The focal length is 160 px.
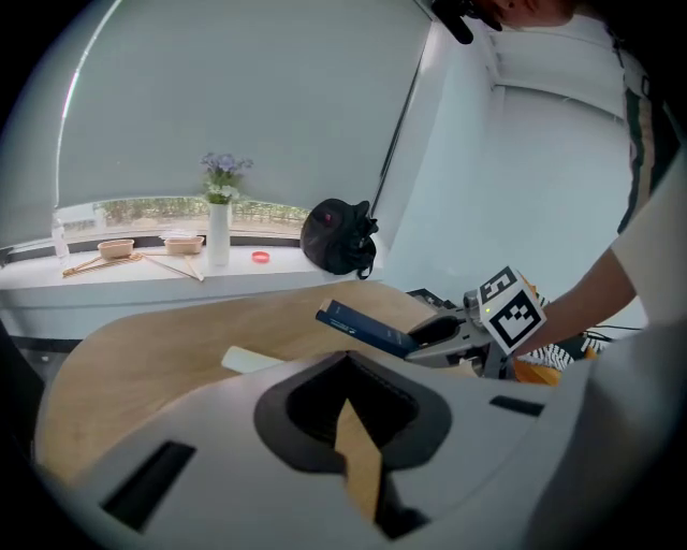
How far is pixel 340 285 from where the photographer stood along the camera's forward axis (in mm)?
553

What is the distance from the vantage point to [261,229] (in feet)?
2.86

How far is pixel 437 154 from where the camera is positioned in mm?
808

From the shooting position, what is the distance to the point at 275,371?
0.07 meters

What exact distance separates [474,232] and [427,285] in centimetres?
77.0

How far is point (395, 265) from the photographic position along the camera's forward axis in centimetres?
114.2

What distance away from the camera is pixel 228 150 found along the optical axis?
1.547 feet

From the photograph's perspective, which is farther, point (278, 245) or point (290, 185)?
point (278, 245)

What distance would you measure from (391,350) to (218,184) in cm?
67.5

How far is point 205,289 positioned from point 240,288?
5.21 inches

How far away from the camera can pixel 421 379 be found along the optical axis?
0.216 ft

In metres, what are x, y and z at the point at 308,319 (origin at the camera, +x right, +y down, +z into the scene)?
(-0.082, 0.107, 0.365)

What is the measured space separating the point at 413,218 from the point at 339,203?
0.54m

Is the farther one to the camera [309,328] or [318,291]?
[318,291]

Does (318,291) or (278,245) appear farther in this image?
(278,245)

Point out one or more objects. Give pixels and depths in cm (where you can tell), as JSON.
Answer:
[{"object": "white window ledge", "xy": [130, 272]}, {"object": "black backpack", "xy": [338, 237], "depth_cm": 68.5}]

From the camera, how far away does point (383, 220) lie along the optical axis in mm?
1036

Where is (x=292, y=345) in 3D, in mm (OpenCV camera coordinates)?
(-99, 138, 289)
